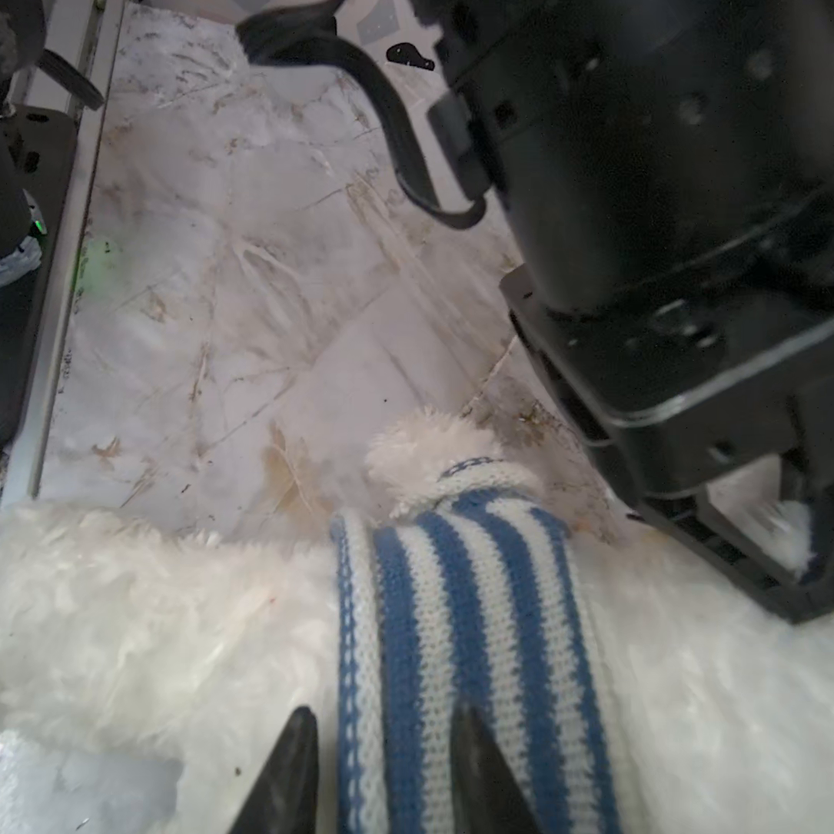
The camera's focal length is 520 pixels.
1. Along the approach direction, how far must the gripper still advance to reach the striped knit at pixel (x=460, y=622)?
0.9 in
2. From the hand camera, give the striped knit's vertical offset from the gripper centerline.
up 0.1 in
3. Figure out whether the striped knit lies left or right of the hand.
right
